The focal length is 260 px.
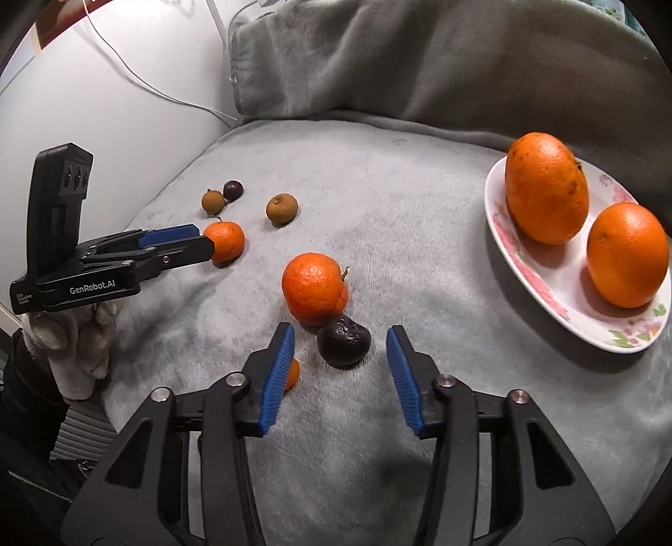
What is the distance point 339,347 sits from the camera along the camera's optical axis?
12.1 cm

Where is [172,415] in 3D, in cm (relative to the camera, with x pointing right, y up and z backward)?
(-4.9, -4.5, -5.6)

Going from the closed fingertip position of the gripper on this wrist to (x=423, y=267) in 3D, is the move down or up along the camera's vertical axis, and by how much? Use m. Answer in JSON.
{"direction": "up", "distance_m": 0.035}

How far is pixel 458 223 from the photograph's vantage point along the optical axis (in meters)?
0.171

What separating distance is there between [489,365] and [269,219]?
20.1cm

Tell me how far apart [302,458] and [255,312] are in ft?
0.320

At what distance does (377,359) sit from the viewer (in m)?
0.129

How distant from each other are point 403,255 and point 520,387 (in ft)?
0.361

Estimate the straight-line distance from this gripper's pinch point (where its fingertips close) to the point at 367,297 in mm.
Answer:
34

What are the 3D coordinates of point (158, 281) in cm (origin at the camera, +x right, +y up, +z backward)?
(-17.6, -1.6, -21.1)

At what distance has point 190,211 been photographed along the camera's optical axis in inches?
10.71

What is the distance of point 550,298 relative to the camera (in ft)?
0.323

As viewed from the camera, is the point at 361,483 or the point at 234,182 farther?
the point at 234,182

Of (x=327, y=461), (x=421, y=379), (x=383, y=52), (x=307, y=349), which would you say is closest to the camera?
(x=421, y=379)

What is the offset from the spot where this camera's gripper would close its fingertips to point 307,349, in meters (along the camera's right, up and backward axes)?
(-0.019, -0.011, -0.012)

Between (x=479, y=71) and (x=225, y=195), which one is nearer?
(x=479, y=71)

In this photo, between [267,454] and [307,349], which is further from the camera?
[307,349]

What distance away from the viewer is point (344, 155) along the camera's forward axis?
25.8 centimetres

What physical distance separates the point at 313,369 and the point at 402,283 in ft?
0.238

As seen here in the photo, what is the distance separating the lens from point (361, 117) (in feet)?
0.991

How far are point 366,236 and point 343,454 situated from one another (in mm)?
141

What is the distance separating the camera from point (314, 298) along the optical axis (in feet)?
0.427

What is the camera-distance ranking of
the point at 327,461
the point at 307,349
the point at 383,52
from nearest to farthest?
the point at 327,461, the point at 307,349, the point at 383,52

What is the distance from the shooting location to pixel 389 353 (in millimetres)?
111

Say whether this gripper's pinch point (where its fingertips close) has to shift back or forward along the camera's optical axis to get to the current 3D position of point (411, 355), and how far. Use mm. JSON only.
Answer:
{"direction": "back", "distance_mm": 37}

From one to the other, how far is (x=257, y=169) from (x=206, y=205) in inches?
3.19

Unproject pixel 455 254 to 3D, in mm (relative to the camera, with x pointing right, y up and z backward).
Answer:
(76, 7, -157)
